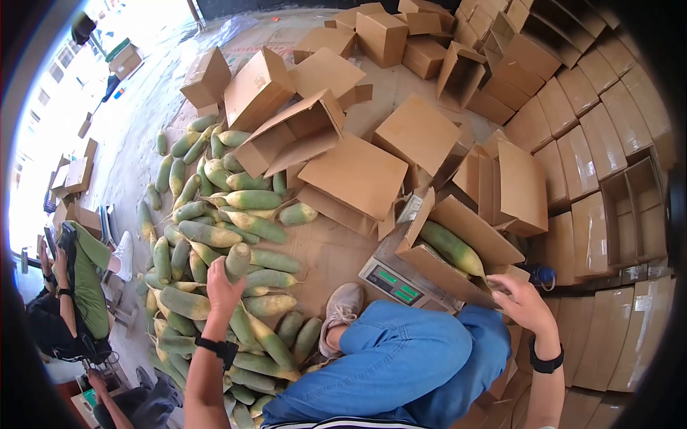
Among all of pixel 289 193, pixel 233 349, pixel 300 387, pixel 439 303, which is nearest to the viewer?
pixel 300 387

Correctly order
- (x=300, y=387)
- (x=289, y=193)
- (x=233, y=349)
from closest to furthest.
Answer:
(x=300, y=387)
(x=233, y=349)
(x=289, y=193)

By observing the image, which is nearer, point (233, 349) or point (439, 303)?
point (233, 349)

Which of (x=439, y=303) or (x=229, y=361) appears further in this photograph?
(x=439, y=303)

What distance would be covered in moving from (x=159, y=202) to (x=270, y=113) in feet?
1.983

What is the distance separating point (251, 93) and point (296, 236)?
525 mm

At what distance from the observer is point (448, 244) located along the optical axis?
0.506 m

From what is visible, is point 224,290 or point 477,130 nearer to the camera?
point 224,290

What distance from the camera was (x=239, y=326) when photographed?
0.517 m

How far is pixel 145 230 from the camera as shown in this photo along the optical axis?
0.610 metres

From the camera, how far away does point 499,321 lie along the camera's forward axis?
0.301m

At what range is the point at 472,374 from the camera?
0.804 feet

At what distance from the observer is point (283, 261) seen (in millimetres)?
643

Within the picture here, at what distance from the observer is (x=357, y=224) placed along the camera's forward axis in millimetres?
682

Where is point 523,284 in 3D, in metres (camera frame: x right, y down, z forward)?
(0.290, 0.110, 0.262)

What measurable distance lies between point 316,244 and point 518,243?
82.8 cm

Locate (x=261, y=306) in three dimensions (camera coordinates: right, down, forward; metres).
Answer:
(-0.254, 0.264, 0.585)

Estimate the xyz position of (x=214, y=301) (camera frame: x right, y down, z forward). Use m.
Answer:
(-0.279, 0.177, 0.379)

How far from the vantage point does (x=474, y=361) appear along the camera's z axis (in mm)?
254

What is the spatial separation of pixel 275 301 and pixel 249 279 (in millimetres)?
104

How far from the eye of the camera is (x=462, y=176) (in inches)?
25.81

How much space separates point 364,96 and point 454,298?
2.594 ft

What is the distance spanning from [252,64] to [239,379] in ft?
3.656
